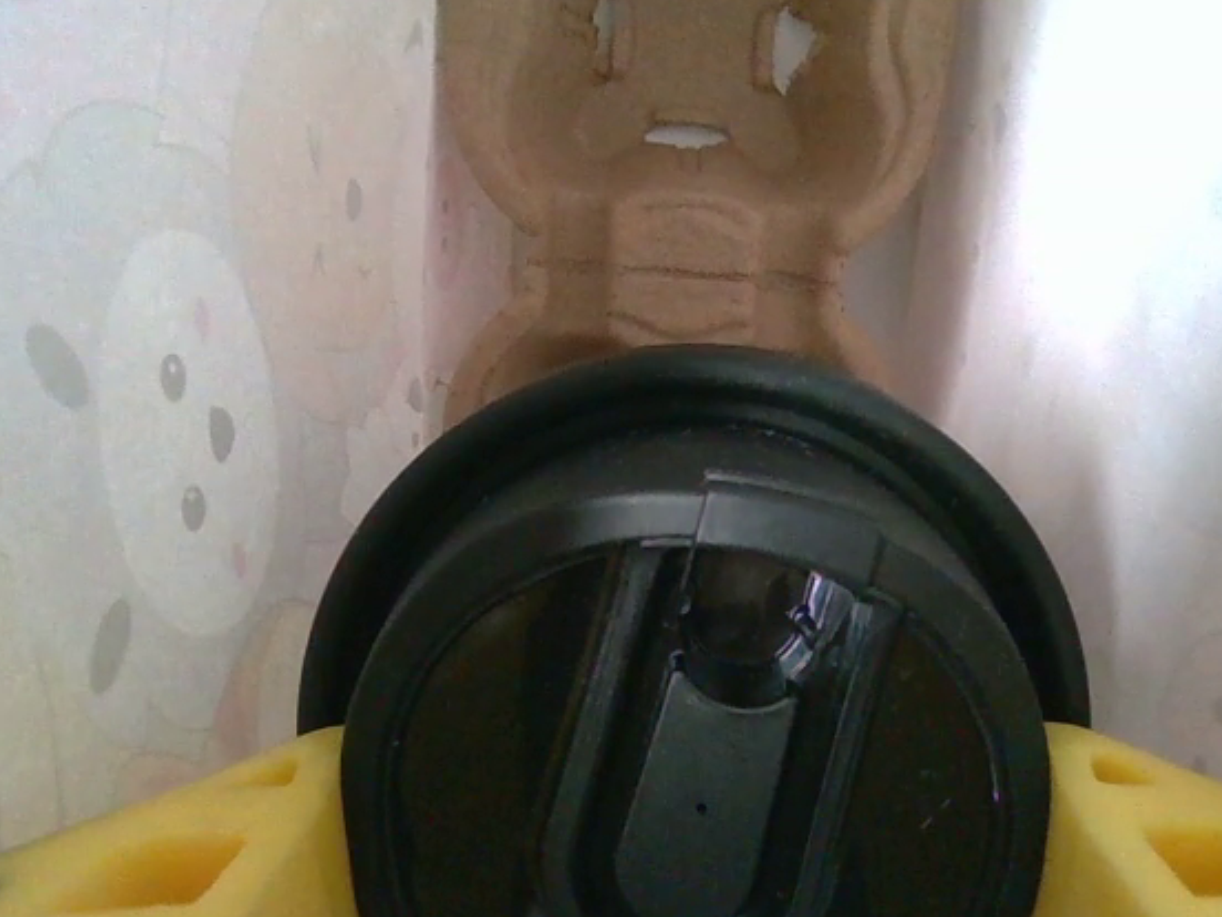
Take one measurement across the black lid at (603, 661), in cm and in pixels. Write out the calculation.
Actual span ≈ 8.3 cm
Edge pixels: (308, 661), (1081, 661)
Span in the image = 1081 − 308 = 773 px
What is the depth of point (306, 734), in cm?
9.1
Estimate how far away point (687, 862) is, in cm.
8.0
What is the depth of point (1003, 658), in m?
0.08
